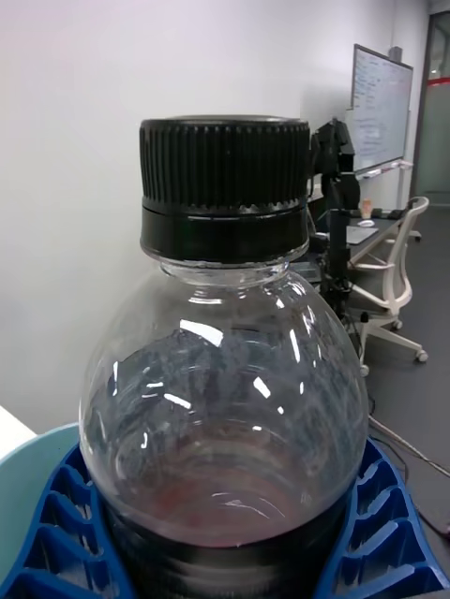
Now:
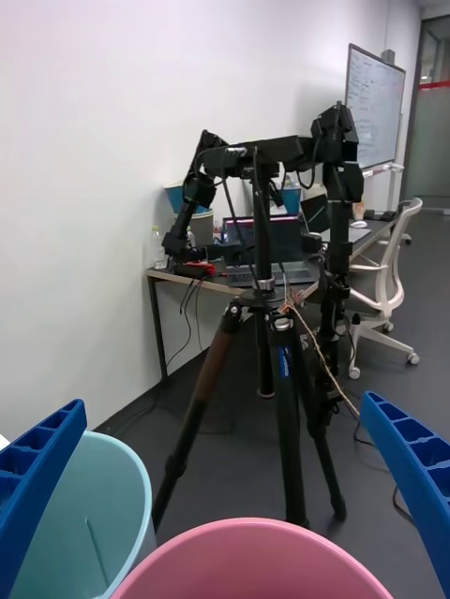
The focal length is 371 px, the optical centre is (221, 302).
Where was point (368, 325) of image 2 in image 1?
[377, 323]
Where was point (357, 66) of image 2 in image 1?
[363, 66]
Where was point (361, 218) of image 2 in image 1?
[368, 217]
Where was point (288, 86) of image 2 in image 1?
[294, 88]
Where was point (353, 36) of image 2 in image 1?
[359, 37]
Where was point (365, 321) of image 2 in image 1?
[373, 319]
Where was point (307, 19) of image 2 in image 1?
[311, 21]
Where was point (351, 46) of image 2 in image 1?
[356, 46]
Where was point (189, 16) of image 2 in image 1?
[196, 25]
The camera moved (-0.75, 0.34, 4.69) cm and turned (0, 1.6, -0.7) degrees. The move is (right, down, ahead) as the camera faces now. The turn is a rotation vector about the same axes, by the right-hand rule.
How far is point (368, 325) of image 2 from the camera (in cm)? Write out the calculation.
In image 1: (377, 323)
Lens distortion: small
Corrected for the turn = (377, 323) rotated by (0, -1.6, 0.7) degrees = (365, 325)
Parallax in x = 365 - 368 = -3 px, too small to triangulate
Estimated depth ≈ 238.8 cm
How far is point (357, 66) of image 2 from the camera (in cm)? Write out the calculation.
In image 1: (363, 66)
Lens distortion: too large to triangulate
Estimated depth ≈ 280.8 cm
